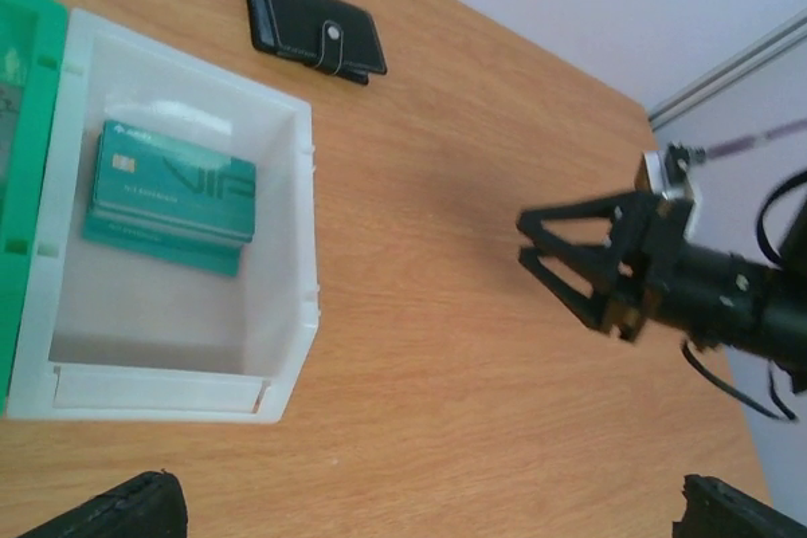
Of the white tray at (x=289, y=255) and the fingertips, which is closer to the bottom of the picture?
The fingertips

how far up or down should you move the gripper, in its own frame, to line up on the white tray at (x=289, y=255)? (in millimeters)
Down: 21 millimeters

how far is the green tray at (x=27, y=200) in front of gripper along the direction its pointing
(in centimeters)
12.8 centimeters

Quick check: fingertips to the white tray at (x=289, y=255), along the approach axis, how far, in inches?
7.7 inches

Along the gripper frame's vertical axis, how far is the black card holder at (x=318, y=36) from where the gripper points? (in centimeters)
Up: 9.2 centimeters

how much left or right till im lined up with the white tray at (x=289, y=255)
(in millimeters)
Left: 77 millimeters

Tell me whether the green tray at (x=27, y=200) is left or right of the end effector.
Left

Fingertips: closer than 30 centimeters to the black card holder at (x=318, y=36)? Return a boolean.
False

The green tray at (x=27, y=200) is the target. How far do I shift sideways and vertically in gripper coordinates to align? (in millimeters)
Left: 157 millimeters; up: 25 millimeters

